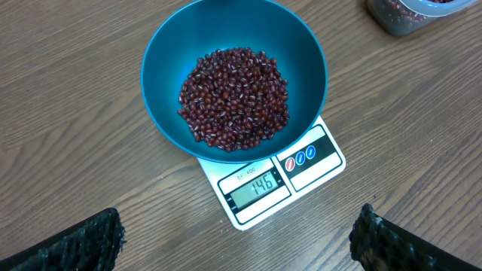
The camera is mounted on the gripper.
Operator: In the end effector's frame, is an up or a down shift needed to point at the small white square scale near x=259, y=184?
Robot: down
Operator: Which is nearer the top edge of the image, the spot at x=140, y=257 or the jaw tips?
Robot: The jaw tips
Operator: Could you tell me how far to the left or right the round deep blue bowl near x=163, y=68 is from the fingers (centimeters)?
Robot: left by 7.9
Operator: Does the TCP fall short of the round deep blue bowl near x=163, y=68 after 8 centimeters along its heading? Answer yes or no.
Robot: Yes
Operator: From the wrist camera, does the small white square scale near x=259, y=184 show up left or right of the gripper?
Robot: right
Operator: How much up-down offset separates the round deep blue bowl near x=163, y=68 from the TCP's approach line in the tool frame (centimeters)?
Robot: up by 2.6
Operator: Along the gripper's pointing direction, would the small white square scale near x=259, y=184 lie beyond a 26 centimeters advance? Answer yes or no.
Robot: No
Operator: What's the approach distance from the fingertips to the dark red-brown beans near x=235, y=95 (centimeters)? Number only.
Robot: 17.9
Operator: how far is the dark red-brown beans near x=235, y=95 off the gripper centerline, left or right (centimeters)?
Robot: left by 0.6
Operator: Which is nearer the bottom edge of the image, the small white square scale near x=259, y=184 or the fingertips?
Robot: The fingertips
